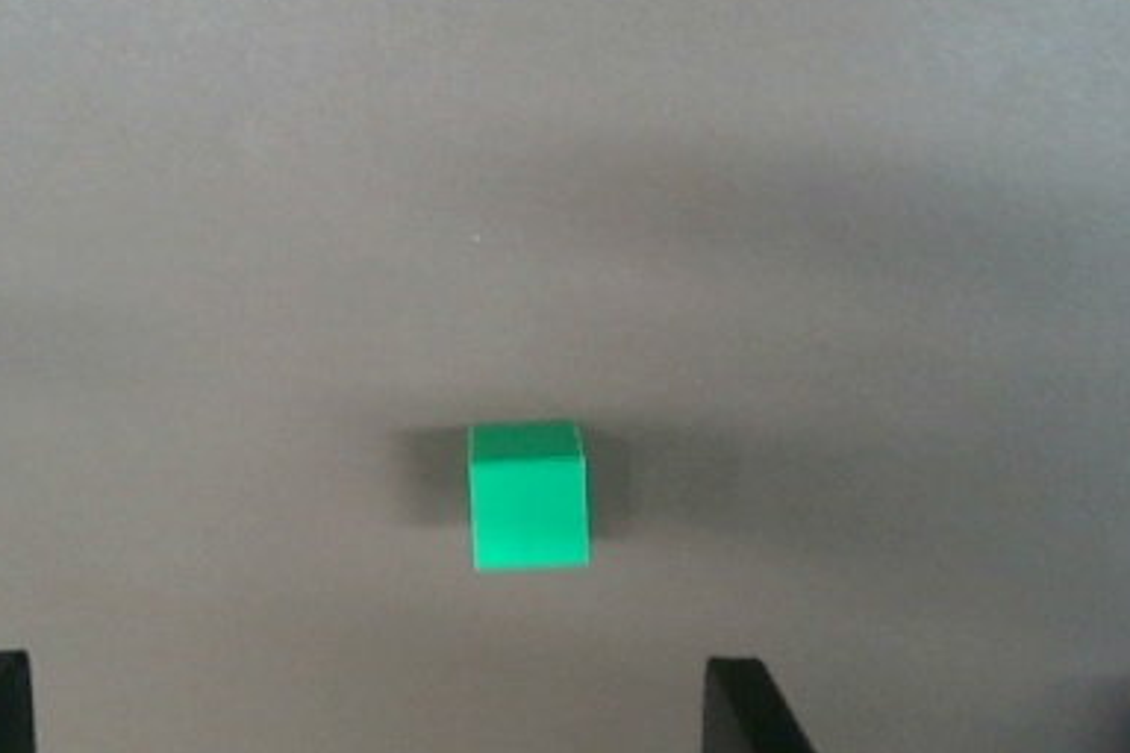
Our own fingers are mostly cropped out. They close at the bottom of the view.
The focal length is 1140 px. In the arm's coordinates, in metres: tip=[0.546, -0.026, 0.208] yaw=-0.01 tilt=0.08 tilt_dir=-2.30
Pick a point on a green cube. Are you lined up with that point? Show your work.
Green cube: at (528, 495)
Spot straight below the gripper: (442, 402)
Offset right in the image ≈ 0.025 m
Offset up in the image ≈ -0.019 m
Image right, in the arm's axes = (cos(yaw), sin(yaw)) = (cos(-0.01), sin(-0.01)) = (1.000, -0.010)
Image up, in the arm's axes = (-sin(yaw), cos(yaw)) = (0.010, 1.000)
Move = offset right * image right + offset up * image up = 0.025 * (1.000, -0.010) + (-0.019) * (0.010, 1.000) = (0.025, -0.019) m
New position = tip + move = (0.546, -0.026) + (0.025, -0.019) = (0.571, -0.045) m
Distance to move = sqrt(0.025^2 + (-0.019)^2) = 0.031 m
Lined up (within 0.02 m)? 0.031 >= 0.02, so no
